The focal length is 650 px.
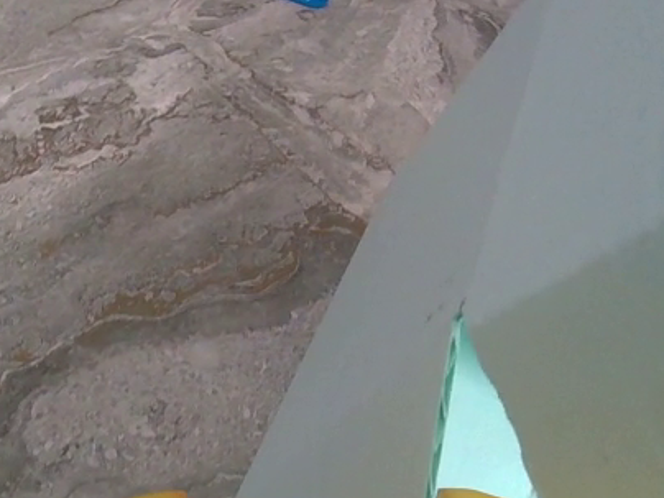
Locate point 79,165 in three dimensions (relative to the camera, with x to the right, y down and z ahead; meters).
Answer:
(-0.109, -0.036, 0.274)

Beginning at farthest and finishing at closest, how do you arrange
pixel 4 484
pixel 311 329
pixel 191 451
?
pixel 311 329, pixel 191 451, pixel 4 484

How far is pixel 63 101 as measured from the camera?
299mm

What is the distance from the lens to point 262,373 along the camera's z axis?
0.749ft

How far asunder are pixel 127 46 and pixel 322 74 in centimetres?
10.6

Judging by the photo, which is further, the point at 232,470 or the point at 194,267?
the point at 194,267

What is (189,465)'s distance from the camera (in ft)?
0.65

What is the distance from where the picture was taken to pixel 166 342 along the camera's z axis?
0.23m

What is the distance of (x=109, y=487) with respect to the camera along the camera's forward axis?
18.8cm

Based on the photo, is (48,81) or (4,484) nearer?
(4,484)

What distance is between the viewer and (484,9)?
1.557 feet

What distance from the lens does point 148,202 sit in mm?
269

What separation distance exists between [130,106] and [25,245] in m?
0.10

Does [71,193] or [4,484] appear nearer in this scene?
[4,484]

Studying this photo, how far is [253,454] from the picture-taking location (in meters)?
0.21

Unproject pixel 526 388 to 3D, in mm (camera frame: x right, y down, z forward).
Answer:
(19, 14, 64)

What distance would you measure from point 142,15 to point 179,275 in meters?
0.19

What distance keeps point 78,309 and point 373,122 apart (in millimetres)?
188

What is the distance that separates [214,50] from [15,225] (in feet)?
0.53

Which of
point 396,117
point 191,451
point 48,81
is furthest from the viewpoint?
point 396,117

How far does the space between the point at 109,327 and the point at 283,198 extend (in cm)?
10.2

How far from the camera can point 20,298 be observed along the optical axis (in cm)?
22.4

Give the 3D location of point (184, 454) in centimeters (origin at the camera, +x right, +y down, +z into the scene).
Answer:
(-4.7, 6.6, 20.1)
